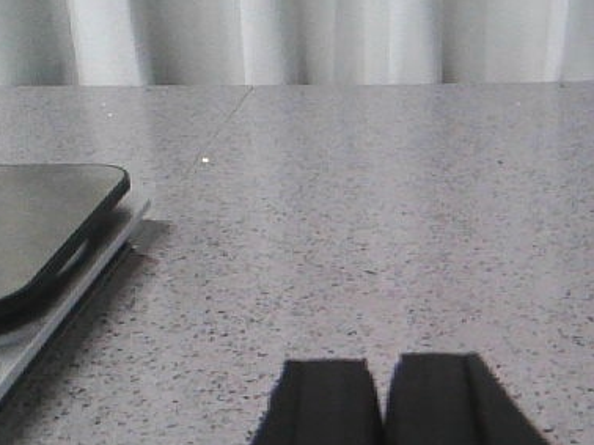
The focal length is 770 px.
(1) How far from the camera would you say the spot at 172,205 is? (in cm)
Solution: 45.9 cm
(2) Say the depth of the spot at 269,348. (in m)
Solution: 0.314 m
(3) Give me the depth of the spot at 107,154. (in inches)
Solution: 21.5 in
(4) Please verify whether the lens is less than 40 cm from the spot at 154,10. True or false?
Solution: false
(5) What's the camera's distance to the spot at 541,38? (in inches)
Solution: 26.8 in
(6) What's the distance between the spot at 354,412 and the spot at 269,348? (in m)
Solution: 0.224 m
